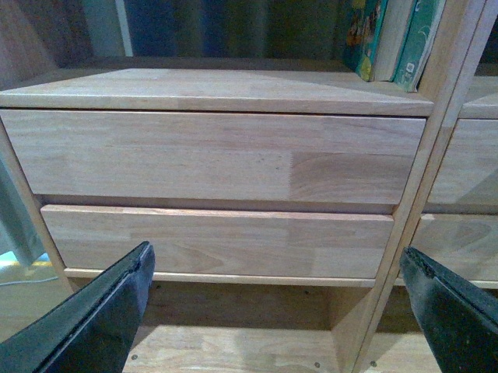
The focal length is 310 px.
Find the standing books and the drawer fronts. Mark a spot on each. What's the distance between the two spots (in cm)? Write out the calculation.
Standing books: at (389, 40), depth ~ 43.5 cm
Drawer fronts: at (219, 155), depth ~ 42.9 cm
Offset in the image plane ~ 29.1 cm
Depth offset = 43.5 - 42.9 = 0.6 cm
Straight-line distance = sqrt(offset in the image plane**2 + depth offset**2) = sqrt(29.1**2 + 0.6**2) = 29.1 cm
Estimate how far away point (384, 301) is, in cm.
57.4
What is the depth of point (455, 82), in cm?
36.3
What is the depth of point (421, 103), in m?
0.38
